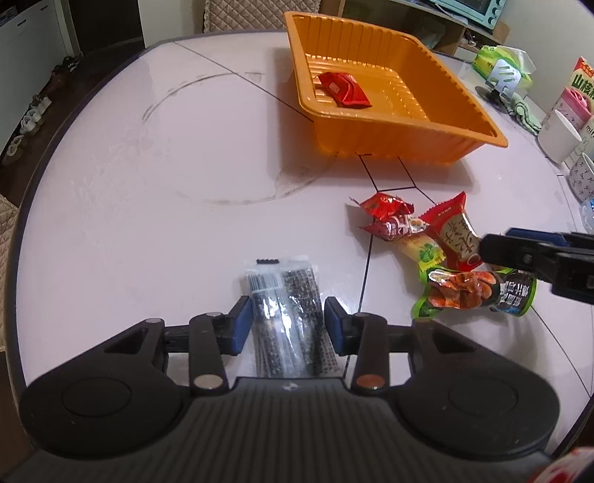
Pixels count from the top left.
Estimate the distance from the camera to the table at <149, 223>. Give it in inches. 7.7 in.
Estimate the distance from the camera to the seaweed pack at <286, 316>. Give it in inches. 5.7 in.
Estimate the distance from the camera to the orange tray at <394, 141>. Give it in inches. 9.0 in.
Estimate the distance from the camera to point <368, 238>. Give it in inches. 8.3 in.
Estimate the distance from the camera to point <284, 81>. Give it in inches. 12.2 in.
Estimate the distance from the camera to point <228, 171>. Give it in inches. 9.0 in.
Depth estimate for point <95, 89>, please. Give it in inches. 11.2 in.
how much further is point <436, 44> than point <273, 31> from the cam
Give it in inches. 20.3 in.
